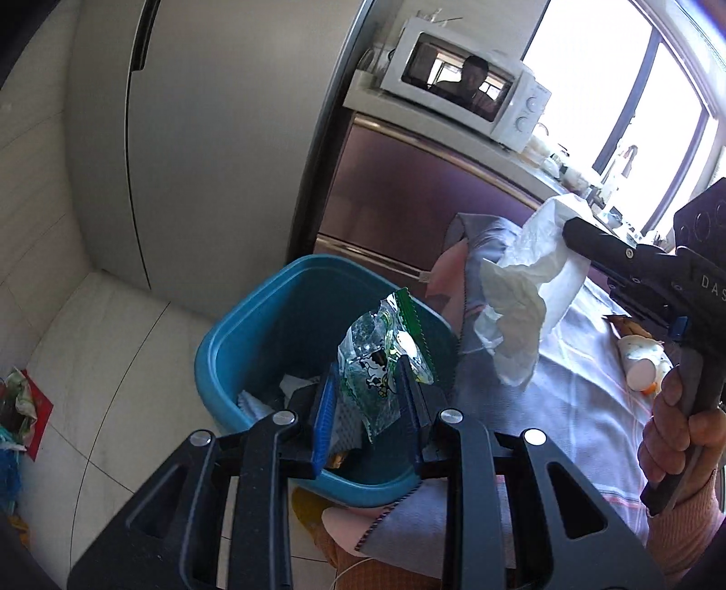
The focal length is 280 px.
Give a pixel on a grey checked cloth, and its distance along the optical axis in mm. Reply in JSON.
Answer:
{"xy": [581, 409], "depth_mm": 179}

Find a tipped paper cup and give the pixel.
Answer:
[642,359]

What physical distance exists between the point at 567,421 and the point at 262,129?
0.624 meters

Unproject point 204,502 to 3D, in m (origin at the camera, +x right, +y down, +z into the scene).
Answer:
(-0.039, 0.050, 0.044)

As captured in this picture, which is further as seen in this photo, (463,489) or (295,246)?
(295,246)

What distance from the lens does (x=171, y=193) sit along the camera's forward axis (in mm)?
555

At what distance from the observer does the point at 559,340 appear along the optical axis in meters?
0.234

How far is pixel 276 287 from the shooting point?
0.246 metres

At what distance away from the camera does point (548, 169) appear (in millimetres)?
942

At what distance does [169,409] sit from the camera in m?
0.632

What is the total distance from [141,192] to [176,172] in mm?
172

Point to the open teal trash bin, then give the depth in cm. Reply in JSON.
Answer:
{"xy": [254, 327], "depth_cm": 23.7}

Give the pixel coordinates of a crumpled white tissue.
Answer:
(522, 300)

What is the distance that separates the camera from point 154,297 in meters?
0.845

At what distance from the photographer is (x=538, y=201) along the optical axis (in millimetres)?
567

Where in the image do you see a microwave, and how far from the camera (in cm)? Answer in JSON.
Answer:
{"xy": [468, 95], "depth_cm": 58.4}

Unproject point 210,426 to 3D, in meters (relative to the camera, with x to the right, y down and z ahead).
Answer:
(-0.454, 0.392, 0.656)

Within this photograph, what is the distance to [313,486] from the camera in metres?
0.141

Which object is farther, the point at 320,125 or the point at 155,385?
the point at 155,385

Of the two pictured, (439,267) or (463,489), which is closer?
(463,489)

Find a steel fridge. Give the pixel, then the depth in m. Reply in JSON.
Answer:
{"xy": [204, 136], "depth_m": 0.456}

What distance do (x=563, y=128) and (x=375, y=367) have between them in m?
1.480

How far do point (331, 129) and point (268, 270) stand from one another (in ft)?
1.265
